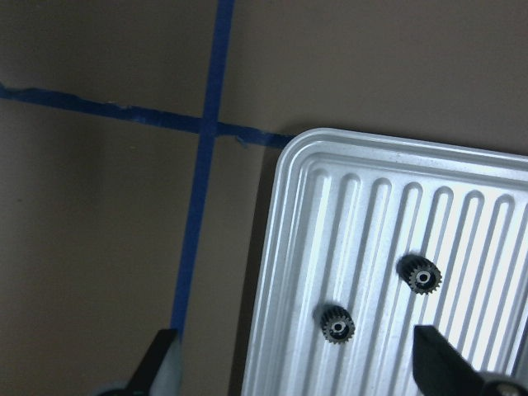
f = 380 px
Q: After mirroring the image top-to-bottom, is the ribbed silver metal tray at [361, 200] on the left or right side?
A: right
Q: Is the horizontal gap from the ribbed silver metal tray at [361, 200] to the left edge bigger than half the image width?
A: yes
